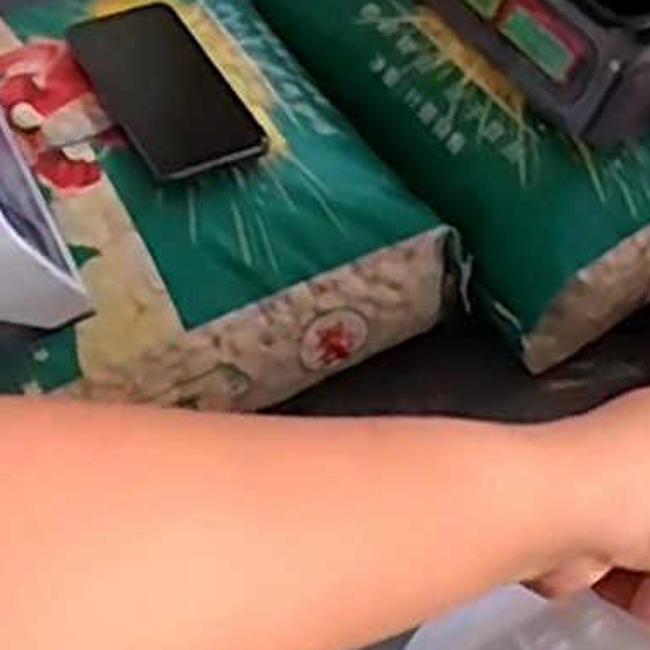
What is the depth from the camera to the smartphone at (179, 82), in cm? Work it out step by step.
Opposite edges: (107, 14), (222, 168)
Physical size across the line of sight ≈ 12.6 cm
Size in the image = √((222 − 107)² + (168 − 14)²) = 192 px
Focal length ≈ 1230 px
Depth = focal length × physical size / size in the image = 1230 × 12.6 / 192 = 80.7 cm
